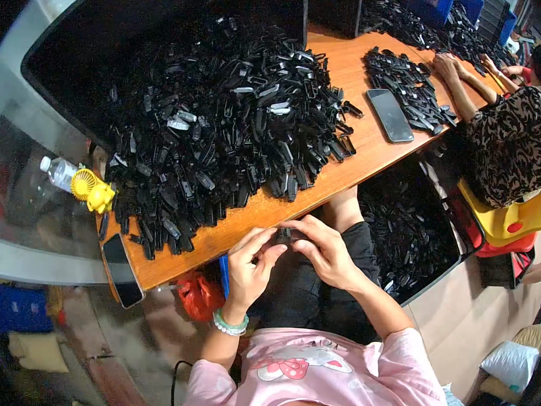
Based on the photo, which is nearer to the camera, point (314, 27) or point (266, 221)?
point (266, 221)

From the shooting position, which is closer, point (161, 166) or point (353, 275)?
point (353, 275)

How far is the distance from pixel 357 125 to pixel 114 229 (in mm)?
633

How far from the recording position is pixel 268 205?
1.298 feet

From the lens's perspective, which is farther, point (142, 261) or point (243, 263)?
point (142, 261)

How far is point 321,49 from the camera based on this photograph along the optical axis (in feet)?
1.675

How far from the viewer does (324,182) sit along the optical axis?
0.393 meters

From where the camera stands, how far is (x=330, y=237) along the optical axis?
0.262 metres

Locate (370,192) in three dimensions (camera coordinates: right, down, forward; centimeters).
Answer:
(39.3, -4.3, 75.6)

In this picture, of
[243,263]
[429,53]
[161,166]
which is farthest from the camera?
[429,53]

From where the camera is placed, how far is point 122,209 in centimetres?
41.2

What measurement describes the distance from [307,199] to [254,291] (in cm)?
19.9

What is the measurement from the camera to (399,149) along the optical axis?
0.401 metres

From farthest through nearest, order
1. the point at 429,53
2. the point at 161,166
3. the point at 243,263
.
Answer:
the point at 429,53, the point at 161,166, the point at 243,263

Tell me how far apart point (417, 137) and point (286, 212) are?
0.370 metres

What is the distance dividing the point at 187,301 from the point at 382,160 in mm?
924

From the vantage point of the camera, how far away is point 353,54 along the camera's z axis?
1.667ft

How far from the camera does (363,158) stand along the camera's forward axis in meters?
0.403

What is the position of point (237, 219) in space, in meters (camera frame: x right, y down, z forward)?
(-0.063, 0.031, 0.395)

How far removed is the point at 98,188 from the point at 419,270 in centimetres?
104.1

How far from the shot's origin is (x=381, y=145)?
0.409 meters

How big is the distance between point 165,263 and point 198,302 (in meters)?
0.537

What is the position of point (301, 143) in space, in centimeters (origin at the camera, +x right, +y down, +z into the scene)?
(5.9, -11.3, 38.1)
